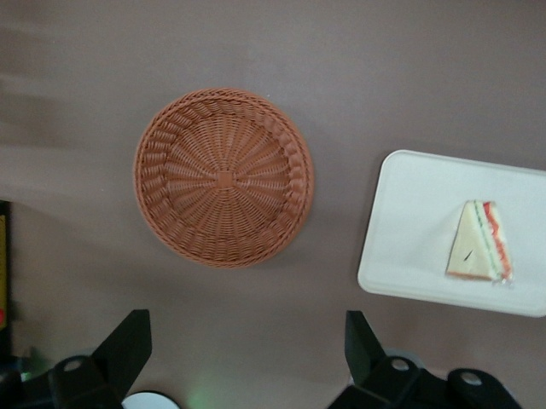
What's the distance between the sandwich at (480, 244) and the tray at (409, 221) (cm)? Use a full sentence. The estimated distance from the tray at (409, 221) to the sandwich at (480, 244) is 11.6 centimeters.
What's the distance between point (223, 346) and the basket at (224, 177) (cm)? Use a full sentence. The estimated distance from the basket at (224, 177) to point (223, 346) is 34.2 centimeters.
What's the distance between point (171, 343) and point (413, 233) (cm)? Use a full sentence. The estimated distance from point (413, 233) to point (171, 343) is 51.9 centimeters.
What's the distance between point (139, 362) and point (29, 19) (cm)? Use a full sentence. The estimated distance from point (29, 19) to point (139, 362) is 65.2 centimeters.
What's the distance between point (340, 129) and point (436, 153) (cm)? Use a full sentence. The estimated distance from point (436, 153) to point (340, 129) is 17.2 centimeters.
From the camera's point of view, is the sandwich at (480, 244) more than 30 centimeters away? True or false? true
